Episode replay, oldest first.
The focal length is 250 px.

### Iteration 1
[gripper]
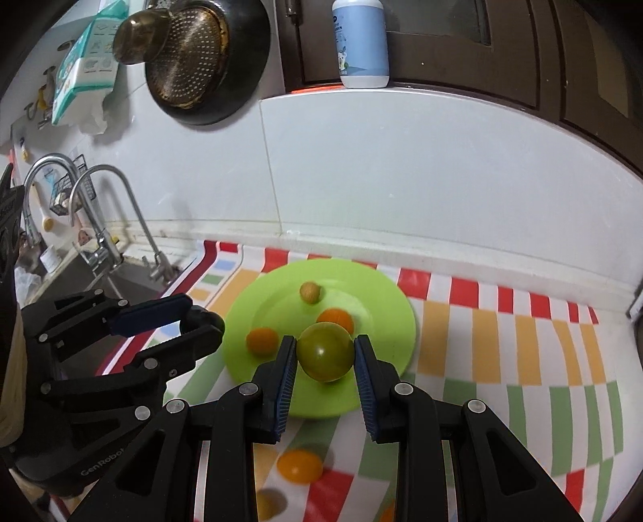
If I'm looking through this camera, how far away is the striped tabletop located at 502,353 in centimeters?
22.8 cm
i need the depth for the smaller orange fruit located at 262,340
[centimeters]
24.4 cm
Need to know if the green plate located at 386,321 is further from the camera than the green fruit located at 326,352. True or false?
True

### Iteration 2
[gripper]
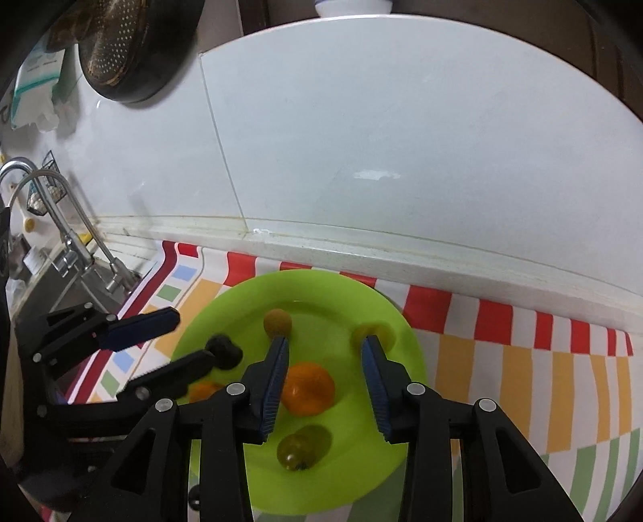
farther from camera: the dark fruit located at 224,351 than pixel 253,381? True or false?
True
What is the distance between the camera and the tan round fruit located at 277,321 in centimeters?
20.6 cm
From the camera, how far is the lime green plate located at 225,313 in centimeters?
22.8 cm
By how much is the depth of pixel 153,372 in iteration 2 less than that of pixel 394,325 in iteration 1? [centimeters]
16.9 cm
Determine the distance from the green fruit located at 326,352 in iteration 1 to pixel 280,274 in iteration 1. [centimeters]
24.1 cm
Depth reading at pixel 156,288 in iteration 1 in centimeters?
39.7 cm
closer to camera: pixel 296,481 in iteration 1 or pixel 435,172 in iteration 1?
Pixel 296,481 in iteration 1
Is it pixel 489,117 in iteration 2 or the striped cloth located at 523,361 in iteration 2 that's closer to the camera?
Pixel 489,117 in iteration 2
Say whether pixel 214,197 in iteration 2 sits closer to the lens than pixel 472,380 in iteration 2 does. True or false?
False
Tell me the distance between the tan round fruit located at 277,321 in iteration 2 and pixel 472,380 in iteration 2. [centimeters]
17.8 cm
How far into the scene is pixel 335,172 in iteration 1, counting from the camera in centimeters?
29.0 cm
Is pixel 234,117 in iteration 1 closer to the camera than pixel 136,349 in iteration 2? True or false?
False
